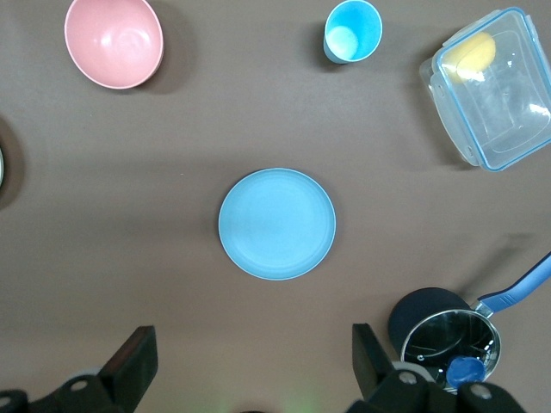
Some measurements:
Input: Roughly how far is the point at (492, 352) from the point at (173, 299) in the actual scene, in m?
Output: 0.578
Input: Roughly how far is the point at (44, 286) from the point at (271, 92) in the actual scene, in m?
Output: 0.544
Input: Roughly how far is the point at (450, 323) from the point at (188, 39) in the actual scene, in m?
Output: 0.651
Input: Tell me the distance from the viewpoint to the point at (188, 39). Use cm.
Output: 51.5
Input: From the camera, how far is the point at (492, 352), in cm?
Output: 57.5
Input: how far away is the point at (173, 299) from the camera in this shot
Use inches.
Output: 24.5
